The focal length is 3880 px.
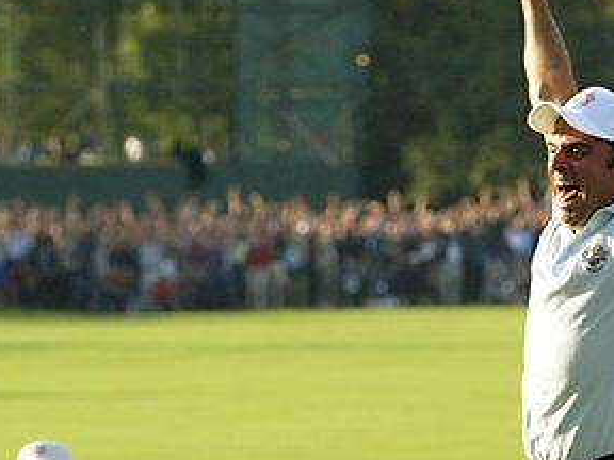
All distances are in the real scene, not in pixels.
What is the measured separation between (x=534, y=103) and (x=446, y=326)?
41.8 metres

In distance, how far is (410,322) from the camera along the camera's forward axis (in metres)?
56.1

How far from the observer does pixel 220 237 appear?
63616mm

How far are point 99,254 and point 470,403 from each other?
2651 centimetres

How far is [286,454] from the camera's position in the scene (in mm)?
30798

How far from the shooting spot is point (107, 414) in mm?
35383

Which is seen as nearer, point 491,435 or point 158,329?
point 491,435

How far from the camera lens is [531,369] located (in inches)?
470

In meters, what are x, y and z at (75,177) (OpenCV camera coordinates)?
(-4.76, -1.08, 80.06)

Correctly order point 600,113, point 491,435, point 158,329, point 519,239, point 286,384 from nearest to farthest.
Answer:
point 600,113
point 491,435
point 286,384
point 158,329
point 519,239

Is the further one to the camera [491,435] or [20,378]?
[20,378]

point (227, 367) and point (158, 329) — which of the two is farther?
point (158, 329)

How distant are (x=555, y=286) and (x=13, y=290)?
169ft

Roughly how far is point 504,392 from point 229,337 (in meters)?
13.2

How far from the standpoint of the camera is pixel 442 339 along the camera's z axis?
164 ft

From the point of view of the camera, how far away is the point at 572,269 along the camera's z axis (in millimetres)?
11749

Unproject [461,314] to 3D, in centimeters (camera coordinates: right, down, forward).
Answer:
(236, 129, 5932)

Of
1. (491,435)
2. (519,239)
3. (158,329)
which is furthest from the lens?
(519,239)

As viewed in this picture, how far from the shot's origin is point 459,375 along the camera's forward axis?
134ft

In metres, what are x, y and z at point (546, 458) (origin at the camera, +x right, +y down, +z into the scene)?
(0.74, 0.70, 11.88)

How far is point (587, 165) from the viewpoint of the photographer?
1173 cm

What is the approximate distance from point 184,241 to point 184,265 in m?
0.40

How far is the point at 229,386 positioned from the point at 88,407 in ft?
11.6
